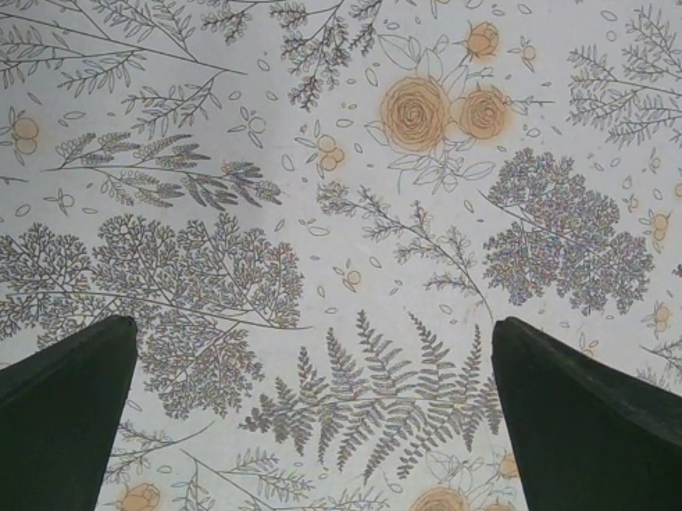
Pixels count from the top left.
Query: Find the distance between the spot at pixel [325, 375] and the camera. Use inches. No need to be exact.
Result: 13 inches.
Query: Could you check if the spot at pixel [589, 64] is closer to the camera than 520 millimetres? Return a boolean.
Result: true
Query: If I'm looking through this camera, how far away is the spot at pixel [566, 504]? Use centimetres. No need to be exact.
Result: The depth is 11 centimetres.
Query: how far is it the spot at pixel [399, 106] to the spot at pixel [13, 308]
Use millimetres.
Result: Approximately 216 millimetres.
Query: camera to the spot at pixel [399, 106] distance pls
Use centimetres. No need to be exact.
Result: About 32 centimetres.
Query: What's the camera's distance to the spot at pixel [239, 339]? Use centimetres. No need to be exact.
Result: 31 centimetres from the camera.
